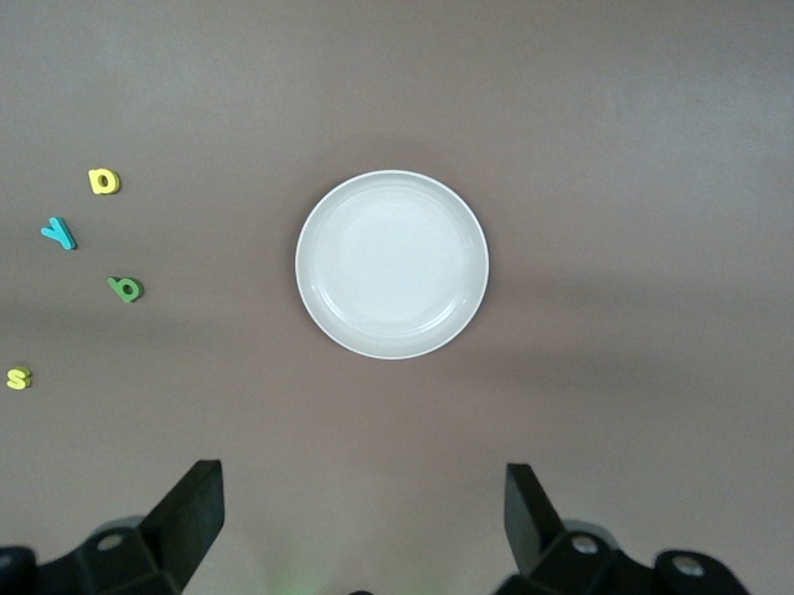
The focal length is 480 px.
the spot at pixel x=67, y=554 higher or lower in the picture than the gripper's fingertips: lower
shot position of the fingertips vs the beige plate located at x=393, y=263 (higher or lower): lower
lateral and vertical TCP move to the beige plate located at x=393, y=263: 0.8 centimetres to the right / 5.7 centimetres up
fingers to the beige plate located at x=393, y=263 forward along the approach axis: 35.9 centimetres
